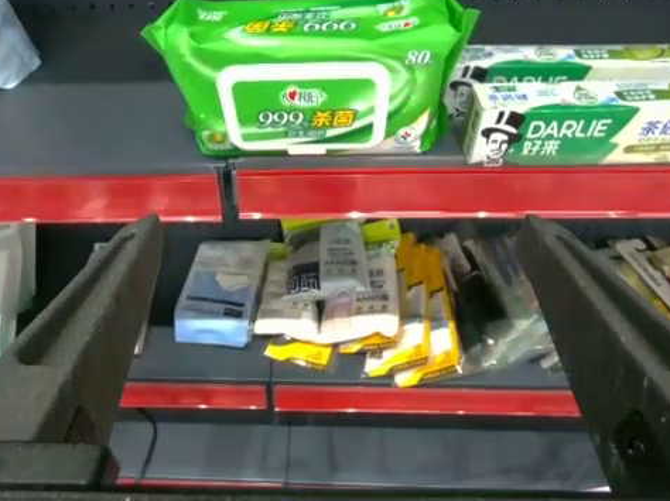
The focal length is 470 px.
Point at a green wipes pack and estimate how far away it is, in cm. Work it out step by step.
Location: (311, 75)
Edges: (173, 77), (449, 72)
Apparent size = √((449 − 173)² + (77 − 72)²) = 276 px
Physical size ≈ 18.7 cm
Distance = focal length × physical size ÷ apparent size = 470 × 18.7 ÷ 276 = 31.8 cm
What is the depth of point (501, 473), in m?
0.926
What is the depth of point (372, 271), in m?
0.727
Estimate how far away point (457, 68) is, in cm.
37.4
